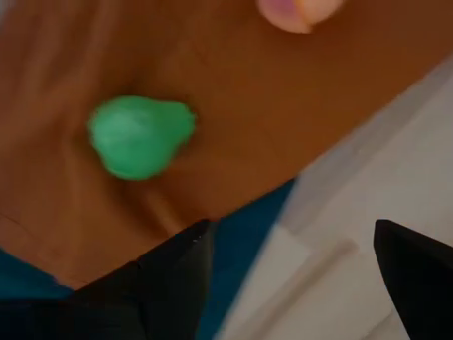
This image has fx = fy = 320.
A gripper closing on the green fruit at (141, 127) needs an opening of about 5.5 cm.
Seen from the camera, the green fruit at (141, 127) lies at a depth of 18.4 cm.
